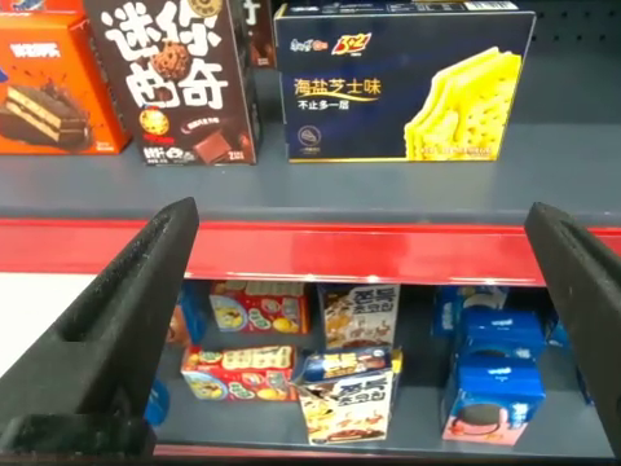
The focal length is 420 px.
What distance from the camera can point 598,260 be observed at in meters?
0.095

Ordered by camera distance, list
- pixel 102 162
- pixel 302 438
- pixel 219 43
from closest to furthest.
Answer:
pixel 219 43 < pixel 102 162 < pixel 302 438

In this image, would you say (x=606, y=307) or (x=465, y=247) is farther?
(x=465, y=247)

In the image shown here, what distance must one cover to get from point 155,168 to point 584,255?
300 millimetres

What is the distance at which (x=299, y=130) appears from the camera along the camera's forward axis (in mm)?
309

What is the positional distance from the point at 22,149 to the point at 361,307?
403 mm

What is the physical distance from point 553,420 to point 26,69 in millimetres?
693

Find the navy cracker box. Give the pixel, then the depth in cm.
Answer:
[400, 84], 28.6 cm

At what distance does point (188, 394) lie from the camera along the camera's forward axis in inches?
23.72

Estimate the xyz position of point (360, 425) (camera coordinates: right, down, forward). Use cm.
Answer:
(6.2, 23.7, 52.3)

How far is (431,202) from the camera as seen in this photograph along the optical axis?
0.951 feet

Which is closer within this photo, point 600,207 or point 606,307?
point 606,307

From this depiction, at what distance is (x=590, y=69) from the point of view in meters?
0.442

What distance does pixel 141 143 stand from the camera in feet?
1.052

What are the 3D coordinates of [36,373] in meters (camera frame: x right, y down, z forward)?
(-0.045, 0.023, 0.072)

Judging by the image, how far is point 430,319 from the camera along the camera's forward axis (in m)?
0.665

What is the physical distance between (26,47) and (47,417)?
317mm

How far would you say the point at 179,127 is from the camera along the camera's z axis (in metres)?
0.308
